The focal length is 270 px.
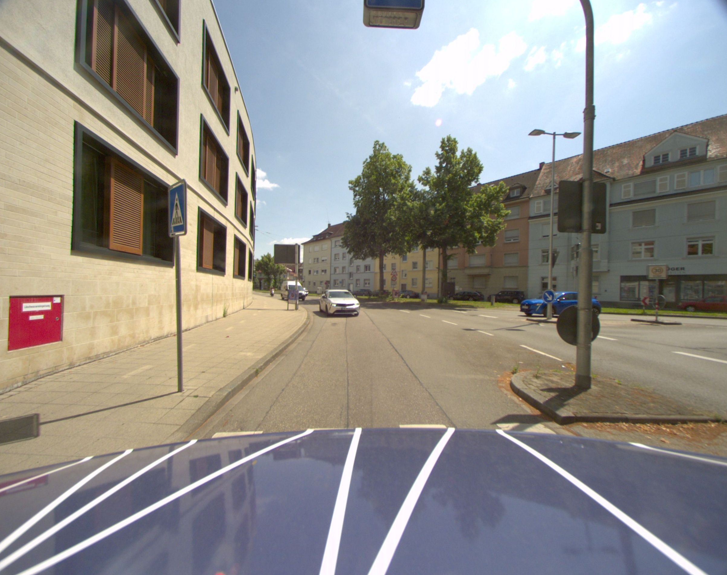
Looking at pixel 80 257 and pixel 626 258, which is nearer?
pixel 80 257

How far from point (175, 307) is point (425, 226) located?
1920 cm

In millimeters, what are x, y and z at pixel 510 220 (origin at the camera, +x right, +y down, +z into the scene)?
(19690, -9024, 37237)

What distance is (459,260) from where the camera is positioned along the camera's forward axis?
4236 cm

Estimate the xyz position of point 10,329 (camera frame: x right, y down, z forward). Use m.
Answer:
(-4.66, 0.55, 3.54)

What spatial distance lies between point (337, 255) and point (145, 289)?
59.0 m

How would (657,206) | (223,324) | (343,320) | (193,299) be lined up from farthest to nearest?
(657,206), (343,320), (223,324), (193,299)

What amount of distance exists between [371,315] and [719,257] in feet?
106

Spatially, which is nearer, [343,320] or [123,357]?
[123,357]

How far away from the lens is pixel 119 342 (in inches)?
214

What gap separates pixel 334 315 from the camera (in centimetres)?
1422

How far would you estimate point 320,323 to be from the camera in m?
12.9

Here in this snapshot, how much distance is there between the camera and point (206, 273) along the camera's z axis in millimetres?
9483

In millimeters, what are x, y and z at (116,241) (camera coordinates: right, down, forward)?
(-5075, -941, 5570)

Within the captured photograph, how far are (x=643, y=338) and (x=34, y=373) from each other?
49.2 ft

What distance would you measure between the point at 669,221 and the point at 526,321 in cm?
2704

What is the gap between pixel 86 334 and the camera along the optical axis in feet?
15.3

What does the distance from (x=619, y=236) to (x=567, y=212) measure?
35352mm

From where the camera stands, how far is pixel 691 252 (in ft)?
94.7

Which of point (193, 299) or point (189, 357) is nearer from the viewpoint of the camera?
point (189, 357)

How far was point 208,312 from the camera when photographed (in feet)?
32.4

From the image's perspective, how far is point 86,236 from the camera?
522 centimetres

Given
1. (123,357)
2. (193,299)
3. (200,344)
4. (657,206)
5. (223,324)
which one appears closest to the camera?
(123,357)
